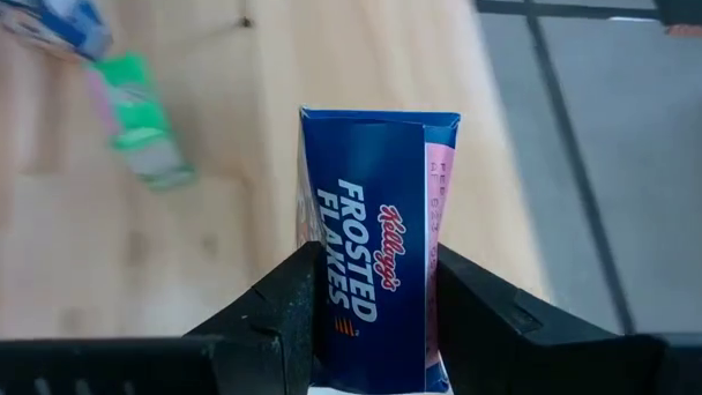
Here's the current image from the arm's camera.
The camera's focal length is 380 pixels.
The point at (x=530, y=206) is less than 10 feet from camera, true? Yes
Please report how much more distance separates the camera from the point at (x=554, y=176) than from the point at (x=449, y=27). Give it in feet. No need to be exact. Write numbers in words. Four feet
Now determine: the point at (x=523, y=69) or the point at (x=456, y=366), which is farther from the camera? The point at (x=523, y=69)
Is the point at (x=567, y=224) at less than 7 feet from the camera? Yes
